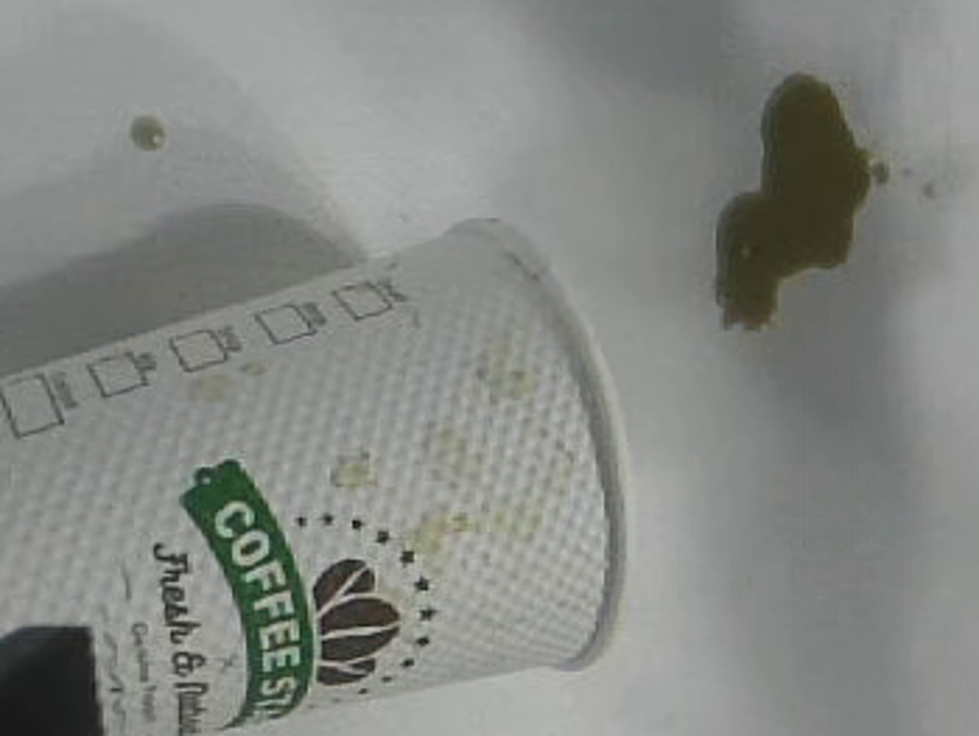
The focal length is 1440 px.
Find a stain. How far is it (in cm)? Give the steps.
Pixel: (781, 230)
Opposite edges: (748, 326), (838, 102)
Span in pixels = √((838 - 748)² + (326 - 102)²) = 241 px
Real span ≈ 6.6 cm
Depth = focal length · real span / span in pixels = 1440 · 6.6 / 241 = 39.4 cm
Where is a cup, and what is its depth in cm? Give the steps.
Pixel: (339, 488)
Opposite edges: (186, 324), (271, 721)
Span in pixels = √((271 - 186)² + (721 - 324)²) = 406 px
Real span ≈ 6.8 cm
Depth = focal length · real span / span in pixels = 1440 · 6.8 / 406 = 24.1 cm
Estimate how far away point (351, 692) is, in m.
0.240
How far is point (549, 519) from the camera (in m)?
0.238
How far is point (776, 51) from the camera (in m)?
0.374
